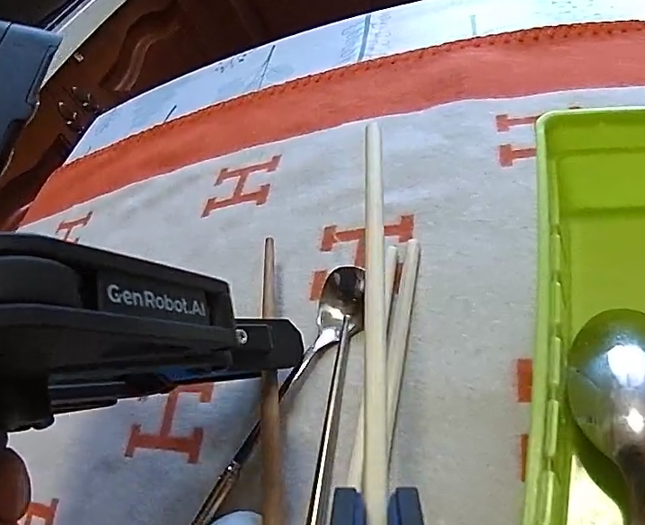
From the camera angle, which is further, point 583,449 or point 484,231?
point 484,231

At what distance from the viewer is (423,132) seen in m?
0.29

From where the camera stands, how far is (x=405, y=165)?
10.74 inches

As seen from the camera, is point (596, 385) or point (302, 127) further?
point (302, 127)

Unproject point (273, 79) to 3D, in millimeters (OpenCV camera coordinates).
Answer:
(-40, -147, 421)

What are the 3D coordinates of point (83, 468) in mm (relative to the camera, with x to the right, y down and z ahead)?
(-119, 95, 237)

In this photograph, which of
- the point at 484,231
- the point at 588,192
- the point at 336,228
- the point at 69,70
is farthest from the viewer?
the point at 69,70

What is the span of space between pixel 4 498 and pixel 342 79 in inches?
12.80

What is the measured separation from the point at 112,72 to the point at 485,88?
2.022 ft

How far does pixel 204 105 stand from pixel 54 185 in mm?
177

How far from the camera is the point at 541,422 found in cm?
11.6

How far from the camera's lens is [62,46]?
62.3cm

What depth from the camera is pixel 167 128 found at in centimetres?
43.9

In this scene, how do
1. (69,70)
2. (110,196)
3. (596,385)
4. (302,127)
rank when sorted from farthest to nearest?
(69,70)
(110,196)
(302,127)
(596,385)

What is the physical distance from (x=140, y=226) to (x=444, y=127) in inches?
7.95

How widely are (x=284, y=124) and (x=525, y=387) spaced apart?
9.62 inches

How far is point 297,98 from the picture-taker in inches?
14.61

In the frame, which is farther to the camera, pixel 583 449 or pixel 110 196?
pixel 110 196

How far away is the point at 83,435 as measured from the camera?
0.25 m

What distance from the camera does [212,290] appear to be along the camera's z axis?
0.14 m

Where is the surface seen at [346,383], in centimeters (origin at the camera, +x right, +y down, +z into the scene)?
(0.9, 4.6, 20.4)

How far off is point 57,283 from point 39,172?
59.9cm

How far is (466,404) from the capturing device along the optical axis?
0.581 ft
